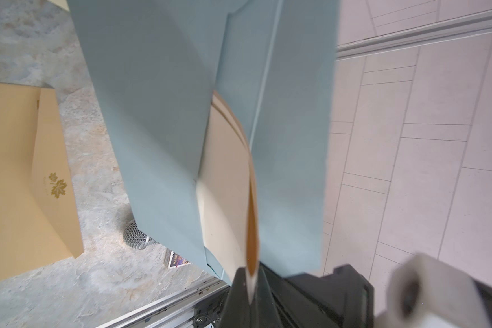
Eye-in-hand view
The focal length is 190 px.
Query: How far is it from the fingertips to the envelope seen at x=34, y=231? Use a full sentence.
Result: The separation between the fingertips and the envelope seen at x=34, y=231 measures 0.321 m.
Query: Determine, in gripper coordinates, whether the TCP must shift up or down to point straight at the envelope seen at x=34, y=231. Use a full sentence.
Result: In gripper coordinates, the vertical direction toward the envelope seen at x=34, y=231 is down.
